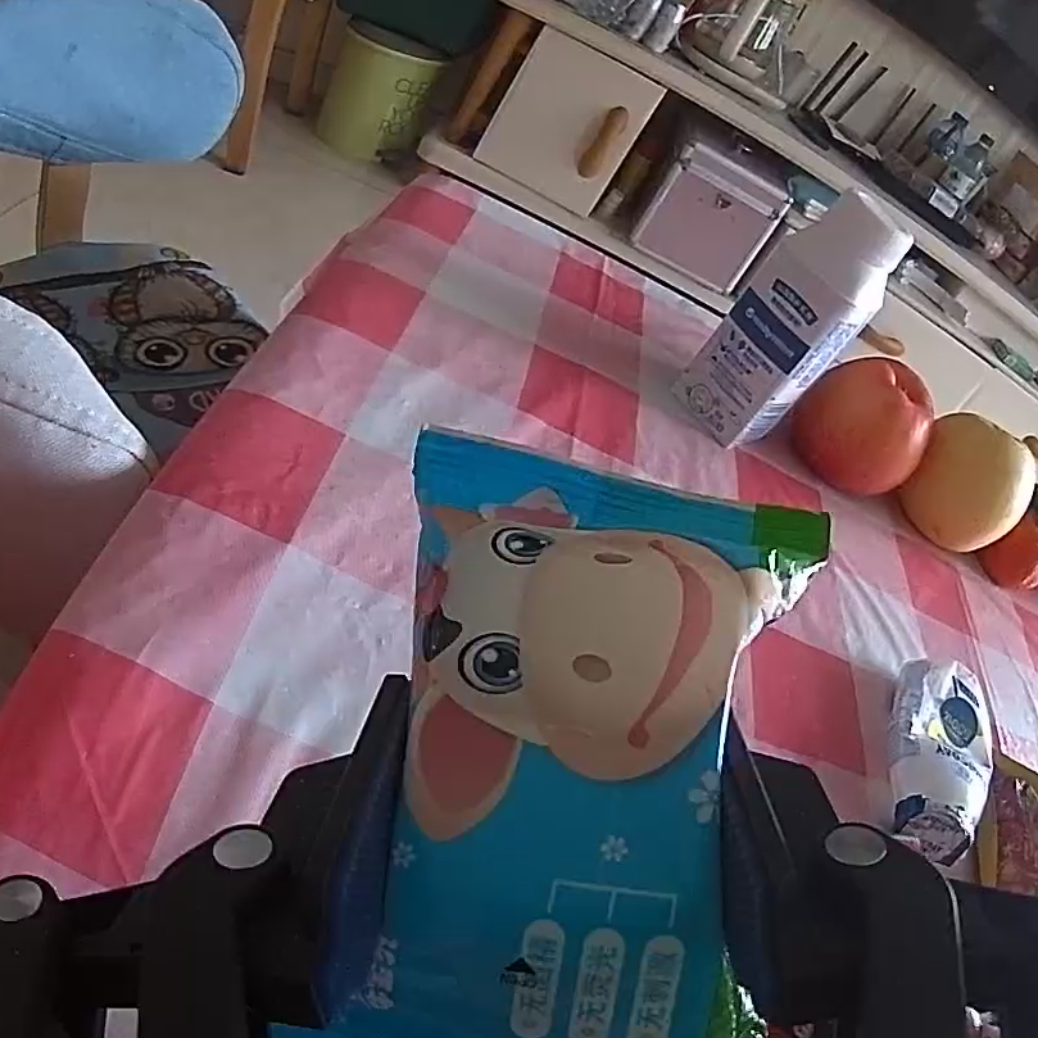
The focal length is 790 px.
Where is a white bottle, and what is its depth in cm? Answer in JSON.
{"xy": [815, 284], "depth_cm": 33.0}
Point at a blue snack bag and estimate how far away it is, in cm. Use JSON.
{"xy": [552, 984], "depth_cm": 8.7}
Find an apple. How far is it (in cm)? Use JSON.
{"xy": [865, 417], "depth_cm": 38.1}
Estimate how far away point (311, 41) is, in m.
1.32
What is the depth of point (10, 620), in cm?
23.6
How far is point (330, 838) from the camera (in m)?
0.08
